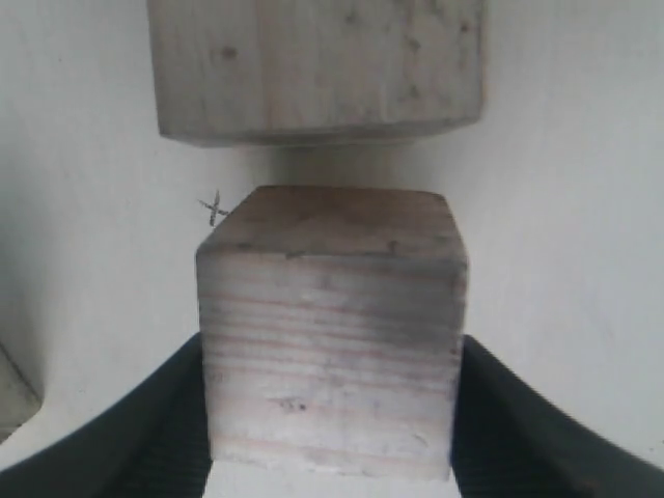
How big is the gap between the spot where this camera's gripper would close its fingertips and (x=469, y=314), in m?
0.058

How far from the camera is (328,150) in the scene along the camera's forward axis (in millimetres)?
152

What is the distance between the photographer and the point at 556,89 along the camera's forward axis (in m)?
0.150

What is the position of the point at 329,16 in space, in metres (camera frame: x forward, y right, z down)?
(0.087, 0.000, -0.036)

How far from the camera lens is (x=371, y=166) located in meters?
0.152

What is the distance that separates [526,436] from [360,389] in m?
0.030

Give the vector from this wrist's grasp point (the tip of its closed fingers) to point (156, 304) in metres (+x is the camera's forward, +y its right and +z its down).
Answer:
(0.038, -0.053, -0.009)

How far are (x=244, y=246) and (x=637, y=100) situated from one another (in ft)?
0.418

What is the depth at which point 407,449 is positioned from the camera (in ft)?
0.321

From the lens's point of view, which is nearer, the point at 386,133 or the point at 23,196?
the point at 386,133

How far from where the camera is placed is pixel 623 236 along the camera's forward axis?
15.6cm

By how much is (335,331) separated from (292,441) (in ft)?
0.081

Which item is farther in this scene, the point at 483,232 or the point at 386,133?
the point at 483,232

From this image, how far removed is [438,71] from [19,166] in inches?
5.02

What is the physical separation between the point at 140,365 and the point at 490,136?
12.7 centimetres

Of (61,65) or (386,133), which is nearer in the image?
(386,133)

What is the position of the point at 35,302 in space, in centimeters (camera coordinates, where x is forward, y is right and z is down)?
(15.7, -9.0, 2.2)

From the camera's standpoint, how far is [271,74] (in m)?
0.088

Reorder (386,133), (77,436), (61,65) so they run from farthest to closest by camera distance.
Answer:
(61,65) > (386,133) > (77,436)

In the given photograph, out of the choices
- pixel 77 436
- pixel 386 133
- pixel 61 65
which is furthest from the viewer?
pixel 61 65

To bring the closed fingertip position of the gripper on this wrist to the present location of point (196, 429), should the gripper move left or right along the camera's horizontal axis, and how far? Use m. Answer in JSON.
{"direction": "left", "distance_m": 0.025}

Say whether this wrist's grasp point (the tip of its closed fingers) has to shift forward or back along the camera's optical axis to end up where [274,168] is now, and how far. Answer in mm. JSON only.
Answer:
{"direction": "forward", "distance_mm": 32}

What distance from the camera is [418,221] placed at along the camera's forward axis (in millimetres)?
109

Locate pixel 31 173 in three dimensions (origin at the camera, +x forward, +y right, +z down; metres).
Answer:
(0.152, -0.088, -0.016)

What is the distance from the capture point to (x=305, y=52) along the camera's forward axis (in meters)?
0.087

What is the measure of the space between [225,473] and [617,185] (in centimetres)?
15.1

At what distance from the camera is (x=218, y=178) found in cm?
15.3
